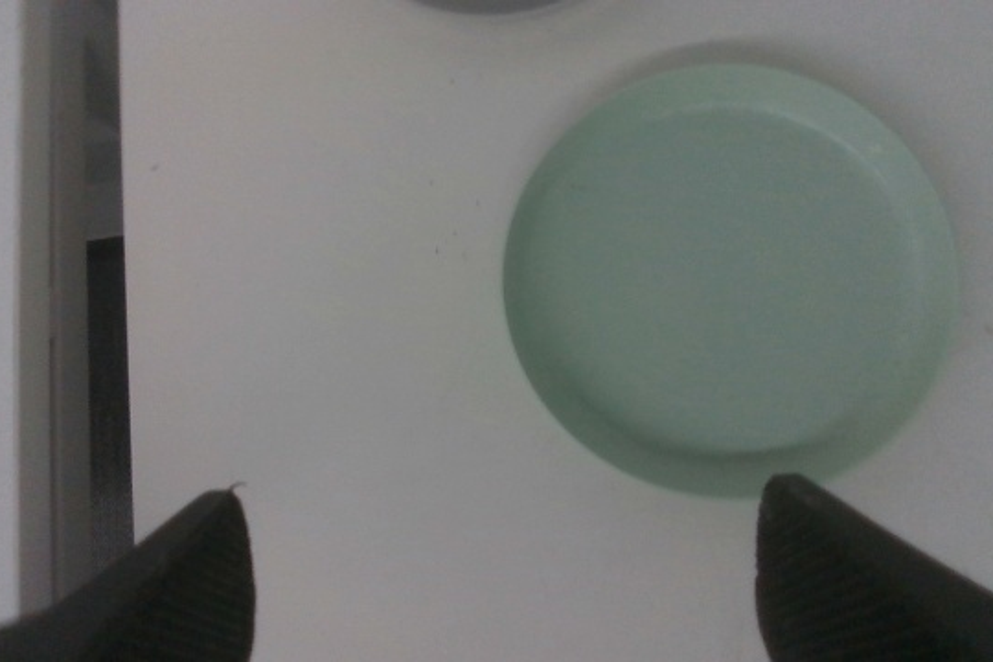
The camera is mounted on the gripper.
In the real world, how wide is the mint green bowl, in inches? A rough figure will do.
=> The mint green bowl: about 8 inches.
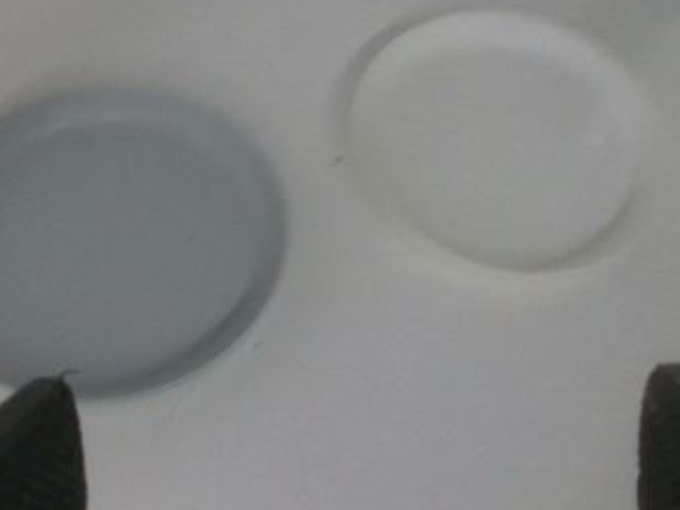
In the real world, how wide is the white bowl at pixel (500, 138), in inches? A rough figure will do.
=> The white bowl at pixel (500, 138): about 7 inches.
